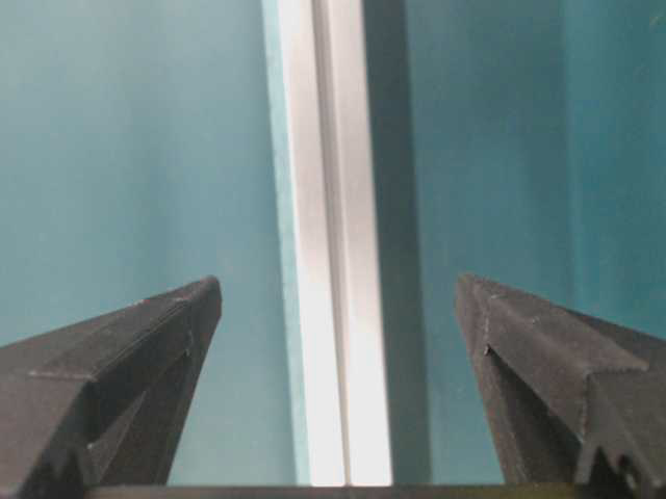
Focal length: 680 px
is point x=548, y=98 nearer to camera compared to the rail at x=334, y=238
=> no
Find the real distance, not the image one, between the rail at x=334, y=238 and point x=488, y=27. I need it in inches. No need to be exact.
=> ~5 inches
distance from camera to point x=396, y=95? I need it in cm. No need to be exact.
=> ~30 centimetres
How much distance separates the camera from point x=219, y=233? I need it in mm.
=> ~307 millimetres
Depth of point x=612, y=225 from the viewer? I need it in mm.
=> ~298 millimetres
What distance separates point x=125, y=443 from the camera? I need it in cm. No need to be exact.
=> ~12 centimetres
